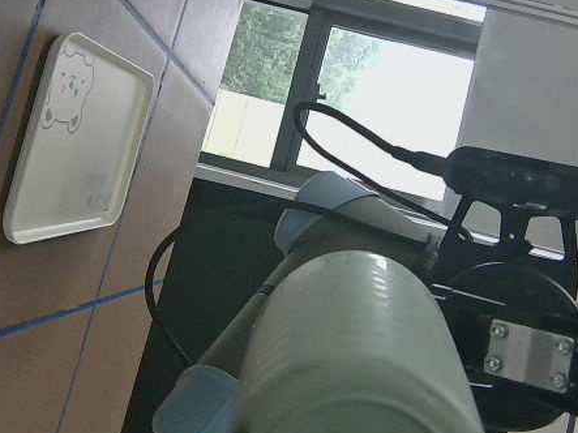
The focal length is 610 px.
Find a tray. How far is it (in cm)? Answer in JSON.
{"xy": [84, 132], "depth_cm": 71.7}
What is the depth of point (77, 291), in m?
0.821
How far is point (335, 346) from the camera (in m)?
0.130
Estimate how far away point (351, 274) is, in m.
0.171
